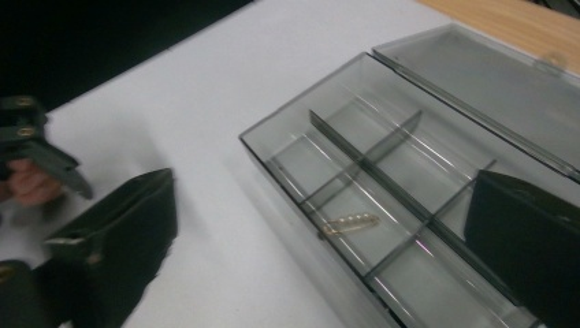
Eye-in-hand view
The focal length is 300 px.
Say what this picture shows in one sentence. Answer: A see-through grey box with divided compartments sits open on a white surface, with a small gold-coloured item inside it and dark gripper fingers at the edges of the view.
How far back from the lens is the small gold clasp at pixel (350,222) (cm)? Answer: Roughly 21.0 centimetres
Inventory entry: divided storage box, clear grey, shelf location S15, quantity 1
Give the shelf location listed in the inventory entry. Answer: Shelf location S15
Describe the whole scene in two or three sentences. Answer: A transparent, smoky box with several compartments lies open on a white surface, and a small gold-coloured piece lies in one of the compartments. Dark gripper fingers reach in from the left and right, and part of a hand beside a dark device shows at the left edge. The background is dark at the upper left, and a strip of wood-coloured surface shows at the upper right.
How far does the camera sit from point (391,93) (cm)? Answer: Roughly 24.6 centimetres
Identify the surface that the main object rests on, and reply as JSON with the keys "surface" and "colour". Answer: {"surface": "flat tabletop", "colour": "white"}
